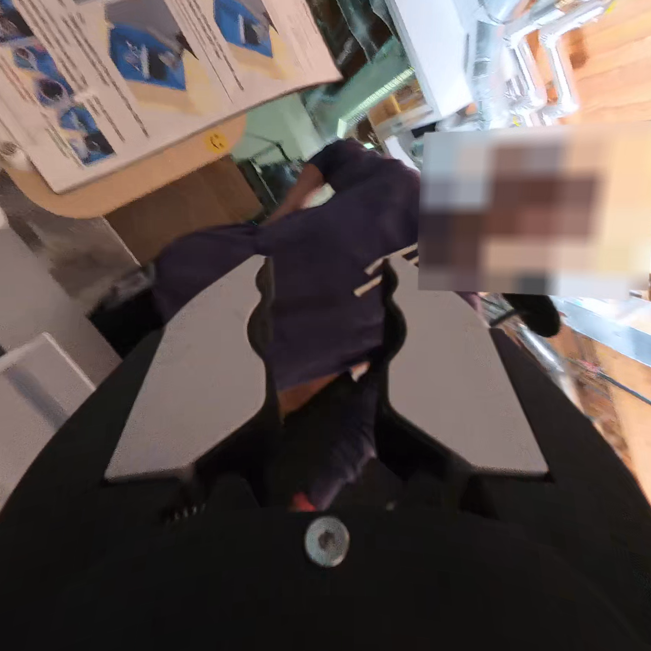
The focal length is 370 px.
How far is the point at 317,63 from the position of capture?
48.3 centimetres

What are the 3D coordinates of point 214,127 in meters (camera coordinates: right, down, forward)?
(-0.123, -0.225, 0.396)

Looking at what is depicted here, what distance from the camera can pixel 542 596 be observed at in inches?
1.93

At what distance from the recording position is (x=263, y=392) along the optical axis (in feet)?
0.260

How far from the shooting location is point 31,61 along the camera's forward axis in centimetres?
31.6

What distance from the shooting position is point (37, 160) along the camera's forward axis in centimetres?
32.6

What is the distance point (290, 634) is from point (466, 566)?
0.023m

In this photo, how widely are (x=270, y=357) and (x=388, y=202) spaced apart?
337 millimetres

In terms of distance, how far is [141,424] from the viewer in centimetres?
7.4

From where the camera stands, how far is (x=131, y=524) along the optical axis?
0.198 ft

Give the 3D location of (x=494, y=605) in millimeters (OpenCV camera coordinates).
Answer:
(20, 32, 49)

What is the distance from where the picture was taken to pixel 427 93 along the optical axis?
8.174 ft

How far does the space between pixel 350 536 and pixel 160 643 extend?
2.4cm

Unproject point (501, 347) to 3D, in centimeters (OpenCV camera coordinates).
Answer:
(4.2, 0.4, 8.8)

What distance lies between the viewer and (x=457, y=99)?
2.506 m
